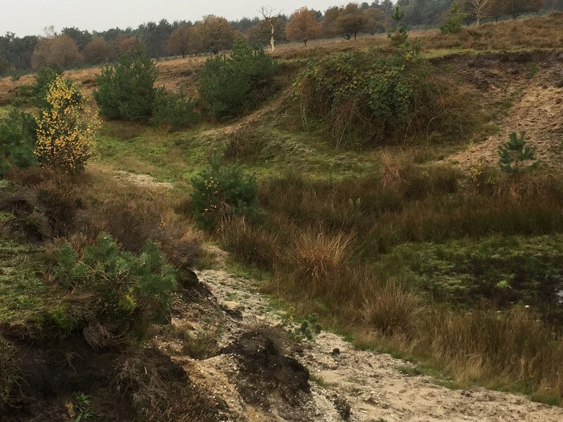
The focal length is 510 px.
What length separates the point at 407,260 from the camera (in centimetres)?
877

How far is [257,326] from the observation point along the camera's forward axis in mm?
5313

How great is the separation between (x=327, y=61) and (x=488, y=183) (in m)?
8.79

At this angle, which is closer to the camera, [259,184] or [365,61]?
[259,184]

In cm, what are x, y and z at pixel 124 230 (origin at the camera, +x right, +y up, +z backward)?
(-210, -26, -682)

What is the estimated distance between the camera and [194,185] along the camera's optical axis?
10.1 metres

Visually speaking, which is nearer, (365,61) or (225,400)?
(225,400)

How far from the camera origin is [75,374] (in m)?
3.45

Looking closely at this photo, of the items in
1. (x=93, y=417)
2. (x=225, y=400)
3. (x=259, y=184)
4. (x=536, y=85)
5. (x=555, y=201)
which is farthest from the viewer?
(x=536, y=85)

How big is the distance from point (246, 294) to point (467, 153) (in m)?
8.86

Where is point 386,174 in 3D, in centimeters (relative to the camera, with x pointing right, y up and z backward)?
(258, 90, -1255)

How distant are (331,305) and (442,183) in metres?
6.09

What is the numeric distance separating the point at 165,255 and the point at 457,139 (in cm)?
1064

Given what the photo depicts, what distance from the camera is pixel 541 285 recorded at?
751 cm

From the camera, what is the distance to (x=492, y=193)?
1099cm

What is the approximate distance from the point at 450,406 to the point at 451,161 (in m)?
9.74

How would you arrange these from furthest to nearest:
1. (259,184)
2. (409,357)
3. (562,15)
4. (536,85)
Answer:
(562,15) → (536,85) → (259,184) → (409,357)

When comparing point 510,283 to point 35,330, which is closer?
point 35,330

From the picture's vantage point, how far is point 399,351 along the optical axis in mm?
5710

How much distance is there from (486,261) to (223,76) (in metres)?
14.3

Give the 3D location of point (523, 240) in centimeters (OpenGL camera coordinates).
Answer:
(438, -53, -920)

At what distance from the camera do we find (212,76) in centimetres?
2112

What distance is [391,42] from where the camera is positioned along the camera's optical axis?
69.7 feet
